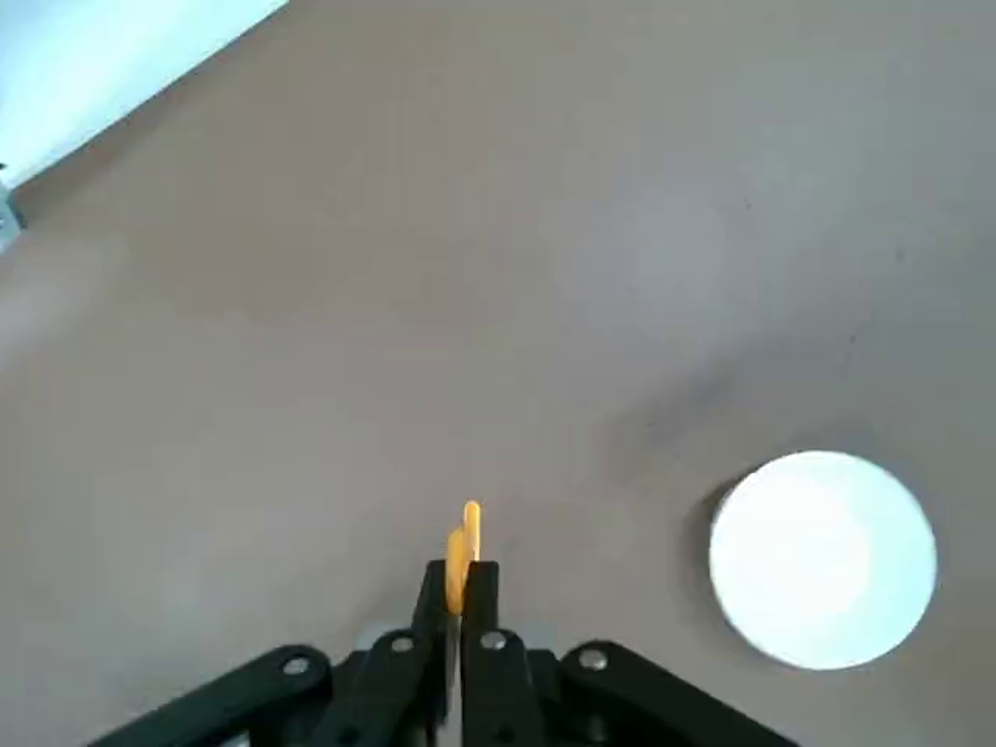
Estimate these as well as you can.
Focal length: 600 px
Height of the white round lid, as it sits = 4.6 cm.
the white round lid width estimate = 12.2 cm.
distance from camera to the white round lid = 37.2 cm.
